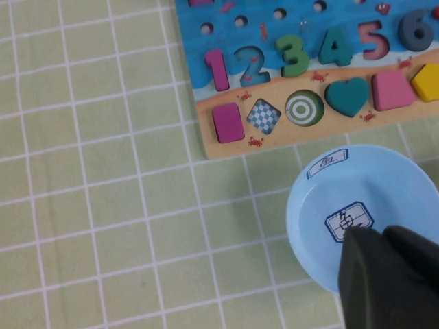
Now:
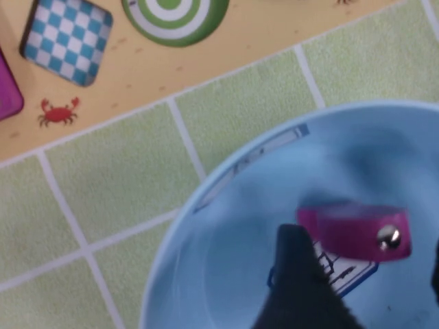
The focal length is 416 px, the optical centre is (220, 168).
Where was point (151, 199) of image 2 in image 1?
[281, 181]
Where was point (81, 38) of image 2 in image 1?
[267, 119]
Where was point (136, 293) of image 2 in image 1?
[270, 217]
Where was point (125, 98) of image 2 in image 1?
[279, 141]
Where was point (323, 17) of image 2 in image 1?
[358, 125]
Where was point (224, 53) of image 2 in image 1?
[319, 132]
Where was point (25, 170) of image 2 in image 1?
[237, 161]
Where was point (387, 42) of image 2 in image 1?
[382, 138]
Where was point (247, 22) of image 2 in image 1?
[329, 122]
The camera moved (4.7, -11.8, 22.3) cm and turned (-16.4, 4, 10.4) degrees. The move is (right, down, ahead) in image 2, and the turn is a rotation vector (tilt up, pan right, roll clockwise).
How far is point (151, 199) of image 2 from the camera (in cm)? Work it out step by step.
Match in image 1: (281, 181)
Lens distortion: small
Without the rotation = (281, 181) rotated by (16.4, -4, -10.4) degrees = (244, 51)
Parallax in y = 51 − 199 = -148 px
Pixels from centre = 51 − 168 = -117 px
Depth = (focal length × move down − pixels from centre × move ahead) / parallax = (416 × (-11.8) − (-117) × 22.3) / (-148) = (-4908.8 − (-2609.1)) / (-148) = -2299.7 / (-148) = 15.5 cm
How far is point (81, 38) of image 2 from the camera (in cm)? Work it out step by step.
Match in image 1: (267, 119)
Lens distortion: small
Without the rotation = (267, 119) rotated by (16.4, -4, -10.4) degrees = (219, -14)
Parallax in x = 219 − 81 = 138 px
Pixels from centre = 219 − 220 = -1 px
Depth = (focal length × move right − pixels from centre × move ahead) / parallax = (416 × 4.7 − (-1) × 22.3) / 138 = (1955.2 − (-22.3)) / 138 = 1977.5 / 138 = 14.3 cm
